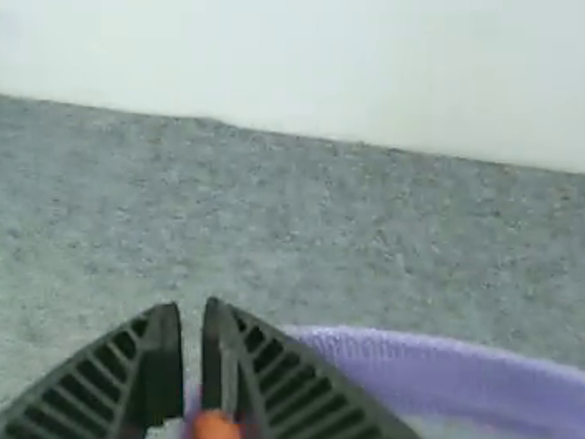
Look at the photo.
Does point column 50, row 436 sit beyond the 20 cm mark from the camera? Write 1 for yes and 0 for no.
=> 0
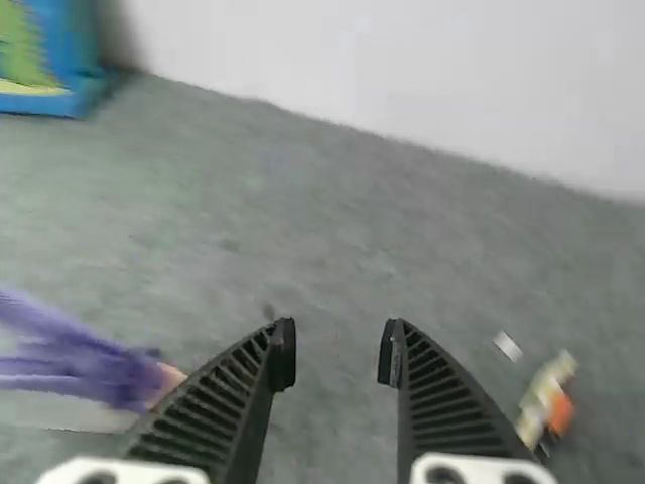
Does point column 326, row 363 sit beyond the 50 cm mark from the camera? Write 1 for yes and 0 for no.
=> 0
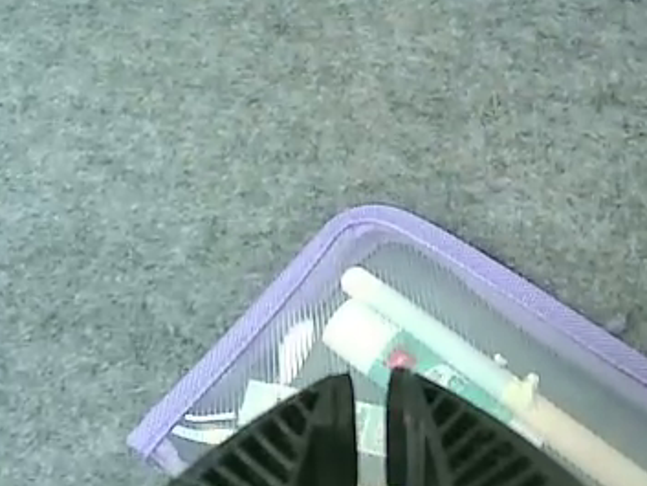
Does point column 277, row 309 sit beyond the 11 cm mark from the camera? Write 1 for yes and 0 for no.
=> 1
